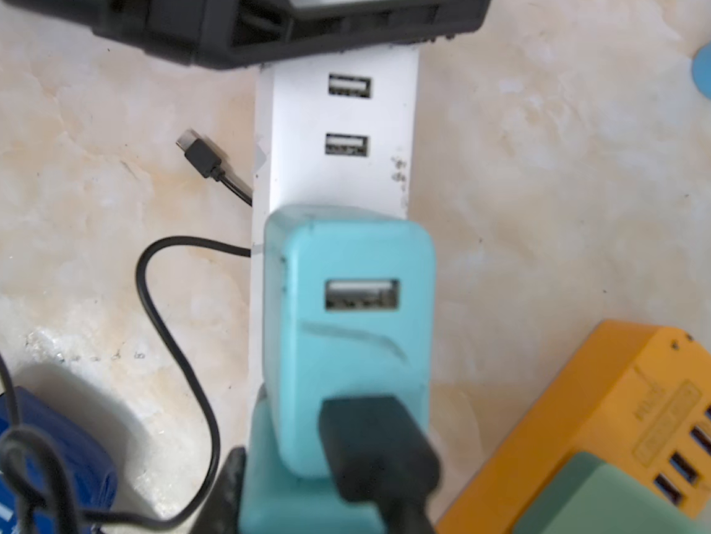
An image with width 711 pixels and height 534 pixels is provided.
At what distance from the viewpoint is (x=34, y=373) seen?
0.536 ft

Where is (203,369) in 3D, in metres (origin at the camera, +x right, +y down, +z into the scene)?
(-0.066, 0.041, 0.175)

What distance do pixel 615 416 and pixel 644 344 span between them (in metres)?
0.03

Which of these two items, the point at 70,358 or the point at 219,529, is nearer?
the point at 219,529

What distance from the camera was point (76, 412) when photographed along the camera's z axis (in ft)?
0.54

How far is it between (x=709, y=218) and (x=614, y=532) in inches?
6.13

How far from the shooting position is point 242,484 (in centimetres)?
8.4

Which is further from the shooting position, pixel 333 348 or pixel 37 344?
pixel 37 344

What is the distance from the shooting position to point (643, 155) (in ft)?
0.70

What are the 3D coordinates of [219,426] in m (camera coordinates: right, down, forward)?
(-0.059, 0.063, 0.175)

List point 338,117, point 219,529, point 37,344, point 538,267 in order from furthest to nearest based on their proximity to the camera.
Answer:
1. point 538,267
2. point 37,344
3. point 338,117
4. point 219,529

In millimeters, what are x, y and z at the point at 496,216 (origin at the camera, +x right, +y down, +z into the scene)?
(64, -23, 201)

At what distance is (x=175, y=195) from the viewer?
6.95 inches

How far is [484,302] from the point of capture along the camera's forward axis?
0.20 meters

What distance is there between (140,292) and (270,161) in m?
0.11

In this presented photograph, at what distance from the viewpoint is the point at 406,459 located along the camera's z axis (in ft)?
0.21

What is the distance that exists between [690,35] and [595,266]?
12.3 cm

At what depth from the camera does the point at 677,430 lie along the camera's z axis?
6.89 inches

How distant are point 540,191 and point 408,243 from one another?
154 millimetres

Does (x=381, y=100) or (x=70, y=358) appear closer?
(x=381, y=100)

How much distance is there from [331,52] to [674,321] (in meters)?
0.20

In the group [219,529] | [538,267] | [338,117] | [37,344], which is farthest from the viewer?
[538,267]

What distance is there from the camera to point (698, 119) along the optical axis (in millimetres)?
221
